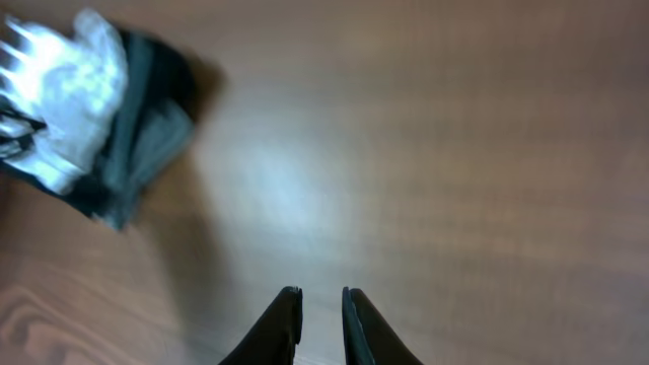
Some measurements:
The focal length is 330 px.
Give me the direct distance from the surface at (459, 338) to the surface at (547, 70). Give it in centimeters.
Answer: About 24.8cm apart.
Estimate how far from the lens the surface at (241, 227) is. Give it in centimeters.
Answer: 40.4cm from the camera.
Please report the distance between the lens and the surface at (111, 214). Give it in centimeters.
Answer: It's about 48.2cm away.
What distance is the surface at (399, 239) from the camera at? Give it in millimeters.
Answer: Estimated at 319mm.
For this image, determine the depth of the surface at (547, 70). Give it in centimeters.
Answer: Estimated at 29.0cm.
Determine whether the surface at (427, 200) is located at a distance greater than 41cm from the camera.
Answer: no
